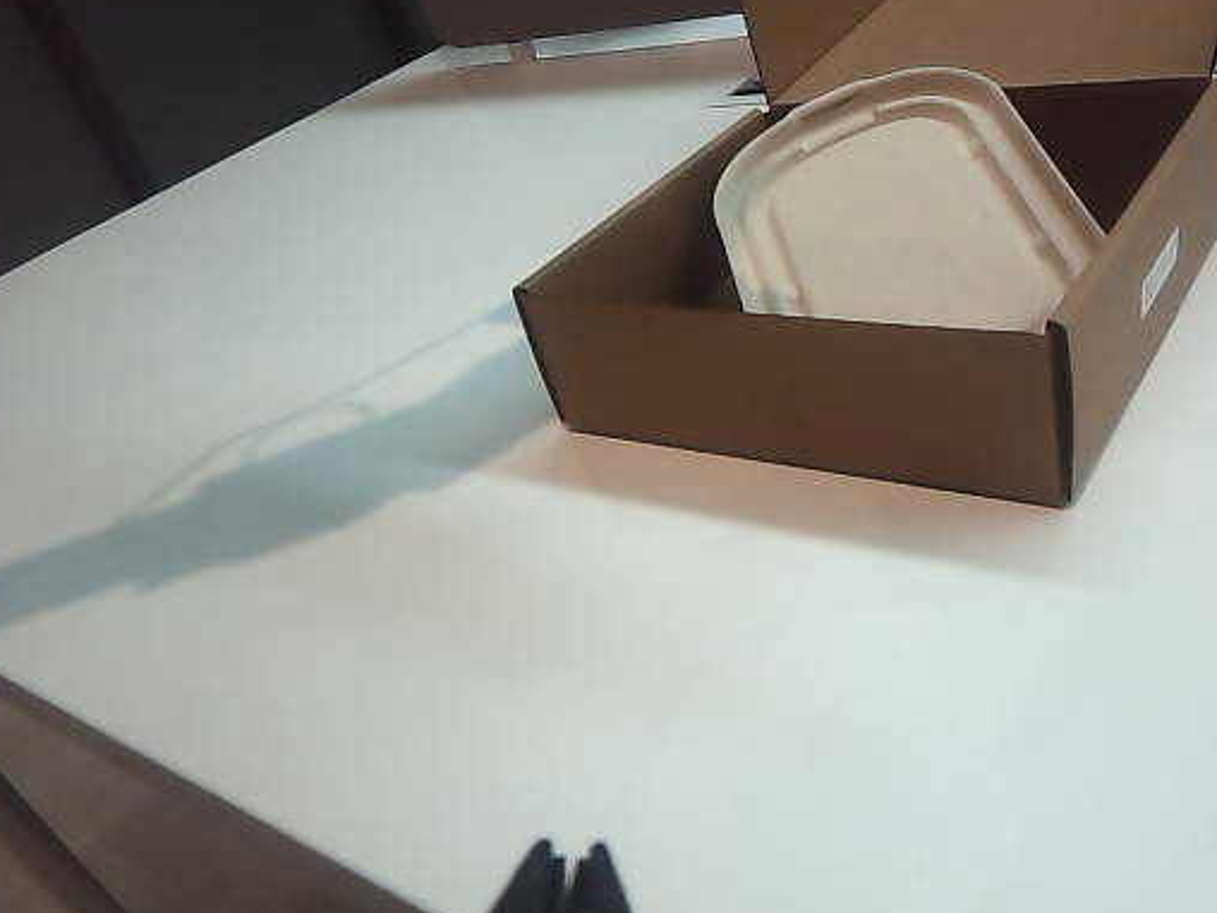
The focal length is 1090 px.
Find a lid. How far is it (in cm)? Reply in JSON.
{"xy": [904, 197], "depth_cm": 43.0}
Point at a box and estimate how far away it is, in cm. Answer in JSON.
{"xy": [1096, 1], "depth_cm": 50.5}
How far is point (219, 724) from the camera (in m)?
0.342
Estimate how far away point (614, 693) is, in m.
0.309
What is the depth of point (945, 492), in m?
0.343
